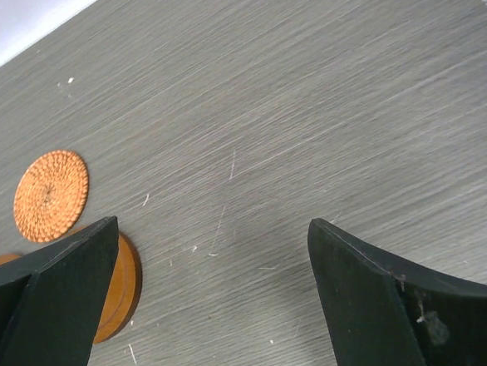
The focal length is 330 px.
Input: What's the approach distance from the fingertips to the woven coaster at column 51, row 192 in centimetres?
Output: 14.3 cm
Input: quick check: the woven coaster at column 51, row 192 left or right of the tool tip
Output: left
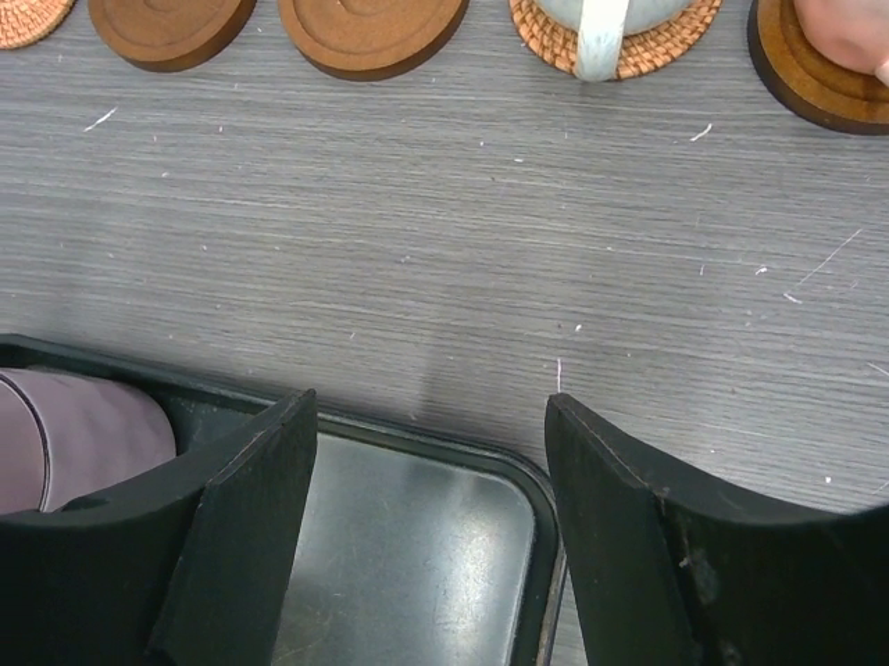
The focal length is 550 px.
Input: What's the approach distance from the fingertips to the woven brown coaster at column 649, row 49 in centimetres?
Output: 19.7 cm
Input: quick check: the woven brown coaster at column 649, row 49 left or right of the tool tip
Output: right
